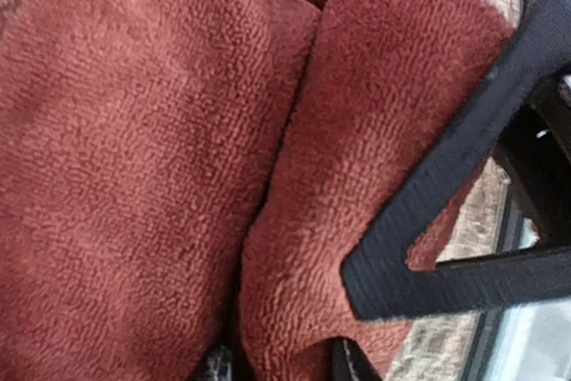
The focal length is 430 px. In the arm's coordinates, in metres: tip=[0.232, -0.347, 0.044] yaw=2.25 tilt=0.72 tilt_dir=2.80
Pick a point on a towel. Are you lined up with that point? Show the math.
Towel: at (156, 116)
Where the gripper would land, going straight down: (282, 361)
Offset right in the image ~ -0.020 m
Offset up in the image ~ 0.058 m
Image right, in the arm's axes = (cos(yaw), sin(yaw)) = (cos(2.25), sin(2.25)) = (-0.628, 0.778)
Image up, in the arm's axes = (-sin(yaw), cos(yaw)) = (-0.778, -0.628)
Move = offset right * image right + offset up * image up = -0.020 * (-0.628, 0.778) + 0.058 * (-0.778, -0.628) = (-0.033, -0.052) m
Target = tip + move = (0.232, -0.347) + (-0.033, -0.052) = (0.199, -0.399) m
Length of the move = sqrt((-0.033)**2 + (-0.052)**2) = 0.062 m
Lined up (within 0.02 m)? 0.062 >= 0.02, so no
